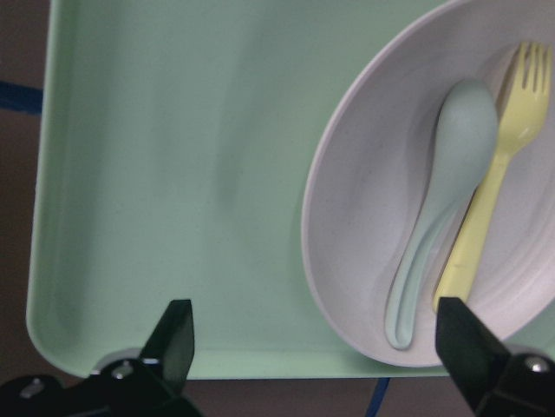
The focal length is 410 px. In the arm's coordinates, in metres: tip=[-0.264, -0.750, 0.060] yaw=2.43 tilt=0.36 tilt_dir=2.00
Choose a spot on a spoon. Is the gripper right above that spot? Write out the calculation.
Spoon: at (466, 122)
Spot straight below the gripper: (278, 254)
Offset right in the picture ≈ 0.089 m
Offset up in the picture ≈ 0.062 m
Picture right, in the arm's axes = (cos(yaw), sin(yaw)) = (cos(2.43), sin(2.43)) = (-0.757, 0.653)
Picture up, in the arm's axes = (-sin(yaw), cos(yaw)) = (-0.653, -0.757)
Move = offset right · picture right + offset up · picture up = 0.089 · (-0.757, 0.653) + 0.062 · (-0.653, -0.757) = (-0.108, 0.011) m
Goal = tip + move = (-0.264, -0.750) + (-0.108, 0.011) = (-0.372, -0.739) m
Distance to move = √((-0.108)² + 0.011²) = 0.109 m
Lined up (within 0.02 m)? 0.109 ≥ 0.02, so no
